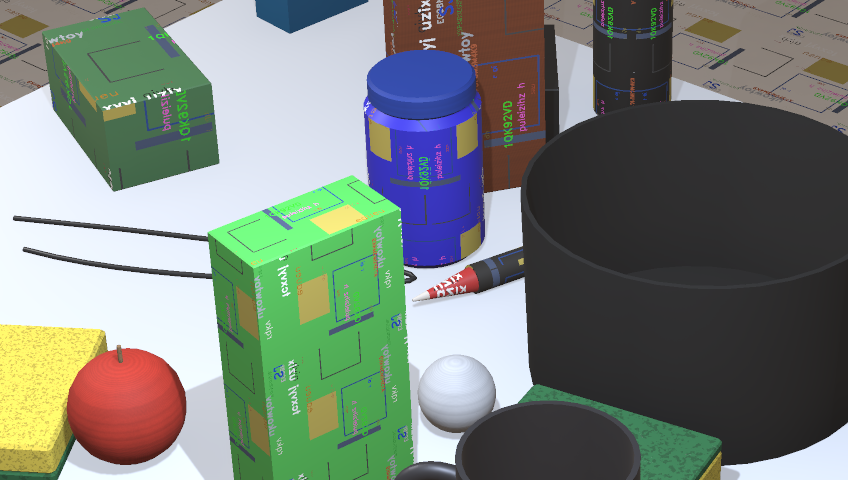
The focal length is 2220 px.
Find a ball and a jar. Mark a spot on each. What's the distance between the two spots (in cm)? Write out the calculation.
Ball: pixel (456, 393), depth ~ 119.2 cm
Jar: pixel (428, 152), depth ~ 131.0 cm
Gap in the image plane ~ 13.5 cm
Depth gap = 131.0 - 119.2 = 11.8 cm
Straight-line distance = sqrt(gap in the image plane**2 + depth gap**2) = sqrt(13.5**2 + 11.8**2) = 17.9 cm
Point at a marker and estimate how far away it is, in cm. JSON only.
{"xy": [480, 276], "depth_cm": 132.4}
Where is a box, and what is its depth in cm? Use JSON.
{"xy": [131, 98], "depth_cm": 143.2}
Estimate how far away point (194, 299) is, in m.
1.34
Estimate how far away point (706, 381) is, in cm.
115.4
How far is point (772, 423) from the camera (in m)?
1.17
